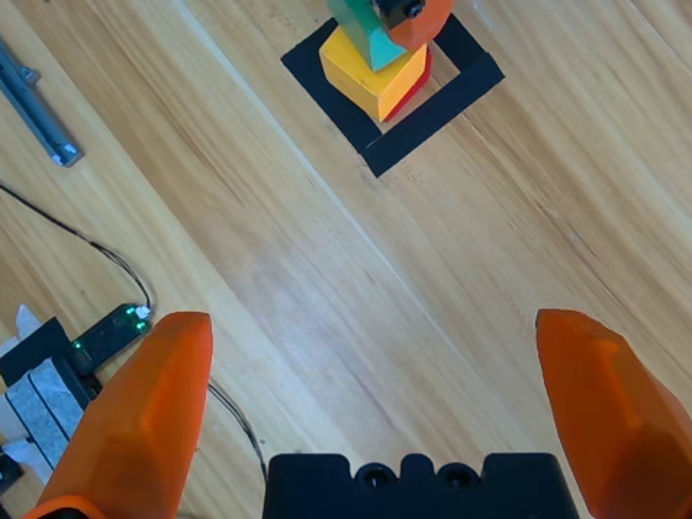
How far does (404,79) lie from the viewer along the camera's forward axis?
326 mm

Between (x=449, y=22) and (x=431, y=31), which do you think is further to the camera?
(x=449, y=22)

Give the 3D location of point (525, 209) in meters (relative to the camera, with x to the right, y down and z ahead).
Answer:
(0.113, -0.031, 0.358)

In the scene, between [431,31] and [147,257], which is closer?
[431,31]

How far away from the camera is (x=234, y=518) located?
0.36m

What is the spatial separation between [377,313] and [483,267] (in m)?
0.07

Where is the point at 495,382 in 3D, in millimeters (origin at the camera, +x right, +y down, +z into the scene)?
(94, 77, 353)

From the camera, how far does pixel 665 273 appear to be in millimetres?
346

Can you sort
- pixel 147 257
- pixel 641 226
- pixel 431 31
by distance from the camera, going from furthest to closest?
1. pixel 147 257
2. pixel 641 226
3. pixel 431 31

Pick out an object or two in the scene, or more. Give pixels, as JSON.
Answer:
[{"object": "taped wire connector", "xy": [50, 366]}]

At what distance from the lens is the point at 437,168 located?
36.5 centimetres

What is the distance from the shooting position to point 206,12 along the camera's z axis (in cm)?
38.8

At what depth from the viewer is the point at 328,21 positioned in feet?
1.24

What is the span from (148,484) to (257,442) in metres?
0.28

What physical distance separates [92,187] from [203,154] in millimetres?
81

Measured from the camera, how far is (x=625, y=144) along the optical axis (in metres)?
0.35

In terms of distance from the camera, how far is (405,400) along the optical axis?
14.12 inches

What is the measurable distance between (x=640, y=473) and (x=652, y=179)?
0.30m
